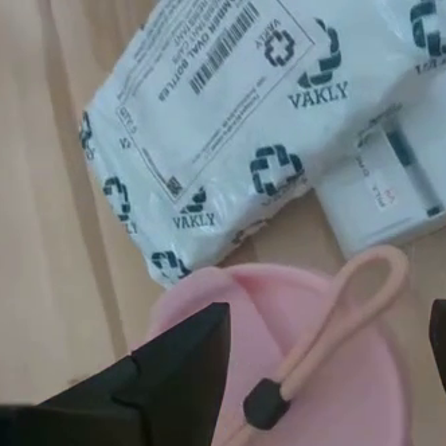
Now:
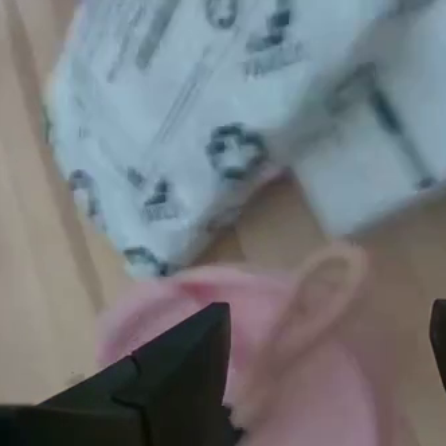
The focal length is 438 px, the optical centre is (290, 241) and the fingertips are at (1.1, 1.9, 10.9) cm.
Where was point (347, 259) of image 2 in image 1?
[389, 260]
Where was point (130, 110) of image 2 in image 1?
[178, 126]
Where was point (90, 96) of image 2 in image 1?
[139, 110]
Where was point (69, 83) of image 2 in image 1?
[118, 98]
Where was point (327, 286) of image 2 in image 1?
[367, 284]
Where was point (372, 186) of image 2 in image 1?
[387, 209]
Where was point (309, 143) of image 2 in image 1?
[334, 169]
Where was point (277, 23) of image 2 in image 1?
[329, 65]
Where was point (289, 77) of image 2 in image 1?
[332, 110]
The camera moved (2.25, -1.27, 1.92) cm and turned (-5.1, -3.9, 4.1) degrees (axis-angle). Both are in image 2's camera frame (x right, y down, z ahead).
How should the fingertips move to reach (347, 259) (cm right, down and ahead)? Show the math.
In image 1: (389, 260)
Lens distortion: small
Without the rotation = (389, 260) rotated by (5.1, 3.9, -4.1) degrees = (421, 213)
Disparity in x = 421 − 347 = 74 px
Pixels from centre = 421 − 290 = 131 px
Depth = (focal length × move right − pixels from centre × move ahead) / disparity = (438 × 2.25 − 131 × 1.92) / 74 = (985.5 − 251.52) / 74 = 733.98 / 74 = 9.9 cm
Right of the camera = (x − centre x) × depth / focal length = (347 − 290) × 9.9 / 438 = 1.3 cm
Down from the camera = (y − centre y) × depth / focal length = (259 − 241) × 9.9 / 438 = 0.4 cm
Offset = (right, down, depth) − fingertips = (1.3, 0.4, 9.9) − (1.1, 1.9, 10.9) = (0.2, -1.5, -1.0) cm
Would closing now pinch that exact spot? maybe
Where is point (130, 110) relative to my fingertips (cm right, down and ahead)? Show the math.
In image 1: (178, 126)
Lens distortion: small
Without the rotation = (178, 126) rotated by (5.1, 3.9, -4.1) degrees = (197, 93)
Disparity in x = 197 − 130 = 67 px
Pixels from centre = 197 − 290 = -93 px
Depth = (focal length × move right − pixels from centre × move ahead) / disparity = (438 × 2.25 − (-93) × 1.92) / 67 = (985.5 − (-178.56)) / 67 = 1164.06 / 67 = 17.4 cm
Right of the camera = (x − centre x) × depth / focal length = (130 − 290) × 17.4 / 438 = -6.4 cm
Down from the camera = (y − centre y) × depth / focal length = (110 − 241) × 17.4 / 438 = -5.2 cm
Offset = (right, down, depth) − fingertips = (-6.4, -5.2, 17.4) − (1.1, 1.9, 10.9) = (-7.5, -7.1, 6.5) cm
Would closing now pinch that exact spot? no
